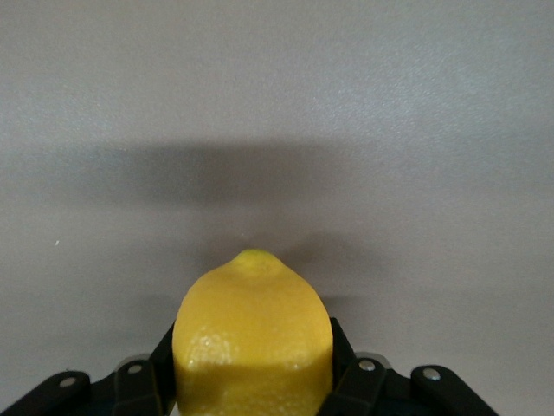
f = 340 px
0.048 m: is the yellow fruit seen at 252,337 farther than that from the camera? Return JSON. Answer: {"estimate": true}
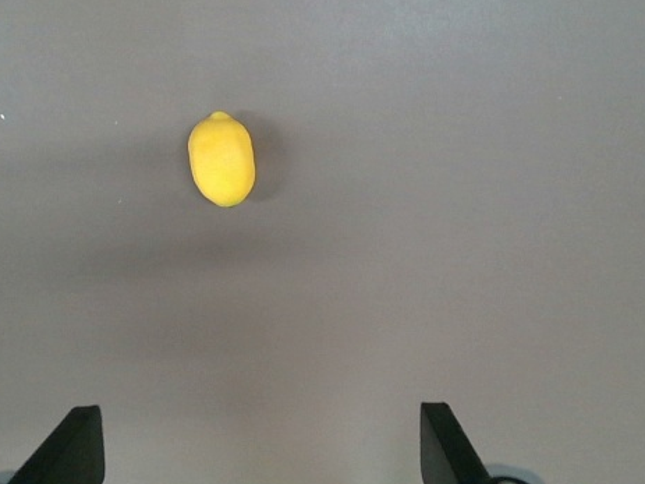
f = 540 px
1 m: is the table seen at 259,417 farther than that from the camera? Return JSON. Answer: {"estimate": false}
